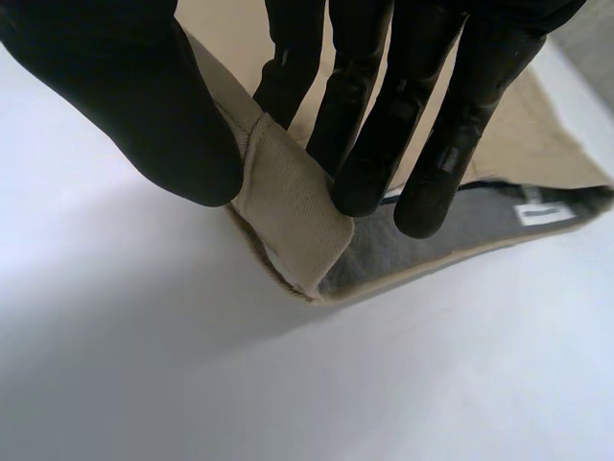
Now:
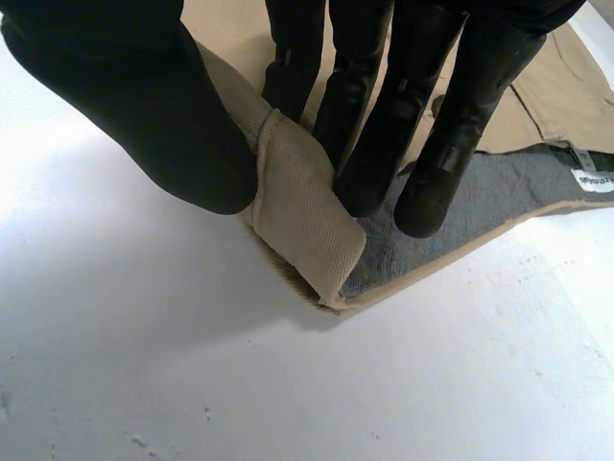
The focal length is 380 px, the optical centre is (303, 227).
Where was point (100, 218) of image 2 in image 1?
out of view
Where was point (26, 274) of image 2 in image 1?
out of view
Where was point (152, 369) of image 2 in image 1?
out of view
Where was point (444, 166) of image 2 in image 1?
on the gripper
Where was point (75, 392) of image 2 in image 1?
out of view
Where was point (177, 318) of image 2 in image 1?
out of view
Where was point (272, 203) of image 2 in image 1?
moved
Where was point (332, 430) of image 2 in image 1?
out of view
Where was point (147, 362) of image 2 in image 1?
out of view
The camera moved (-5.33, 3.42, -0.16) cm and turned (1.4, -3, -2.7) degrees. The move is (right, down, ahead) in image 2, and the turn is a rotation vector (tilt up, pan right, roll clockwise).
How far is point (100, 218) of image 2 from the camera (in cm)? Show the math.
In image 1: out of view, so can't triangulate
Estimated depth ≈ 11.4 cm
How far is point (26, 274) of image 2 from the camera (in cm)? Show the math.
In image 1: out of view, so can't triangulate
Estimated depth ≈ 10.1 cm
